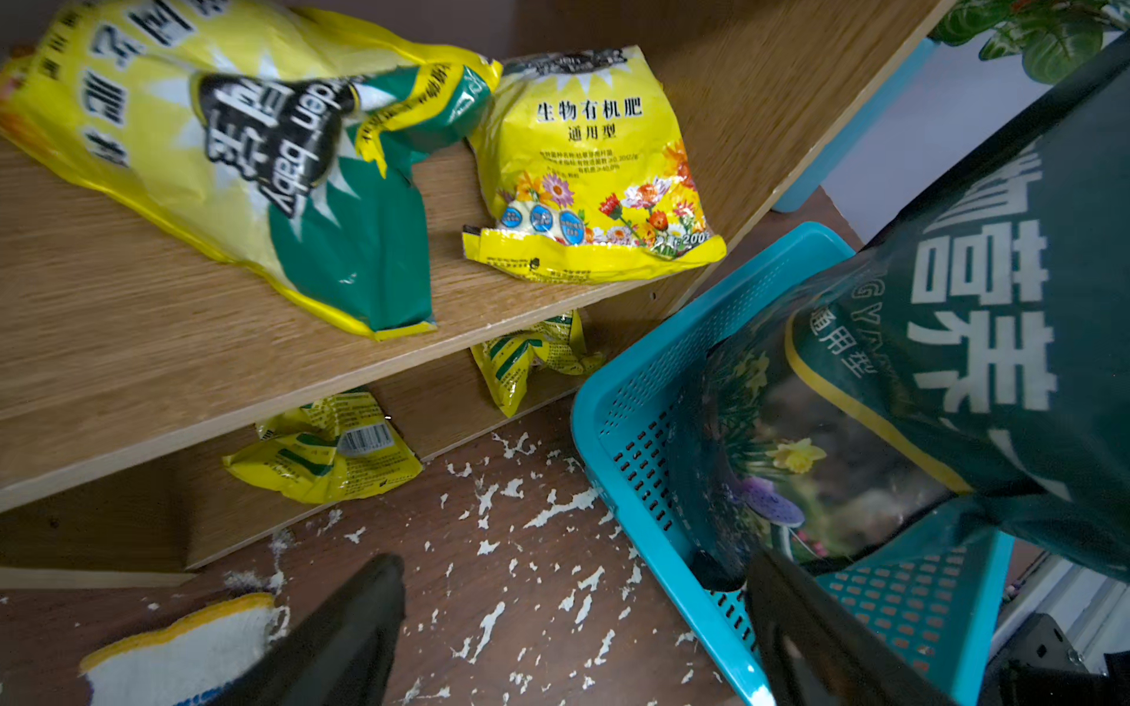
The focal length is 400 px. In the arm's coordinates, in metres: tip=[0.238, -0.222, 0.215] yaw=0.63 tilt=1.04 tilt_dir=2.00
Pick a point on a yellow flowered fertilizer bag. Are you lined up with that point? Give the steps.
Yellow flowered fertilizer bag: at (590, 195)
Spot straight below the gripper: (472, 591)
Offset right in the image ≈ 0.012 m
Offset up in the image ≈ 0.134 m
Image right, in the arm's axes = (cos(yaw), sin(yaw)) = (cos(0.63), sin(0.63)) = (0.808, 0.589)
Image up, in the arm's axes = (-sin(yaw), cos(yaw)) = (-0.589, 0.808)
Move = offset right × image right + offset up × image up = 0.012 × (0.808, 0.589) + 0.134 × (-0.589, 0.808) = (-0.069, 0.115) m
Target = tip + move = (0.238, -0.222) + (-0.069, 0.115) = (0.169, -0.107) m
Distance to move = √((-0.069)² + 0.115²) = 0.134 m
Lined up (within 0.02 m)? 0.134 ≥ 0.02, so no
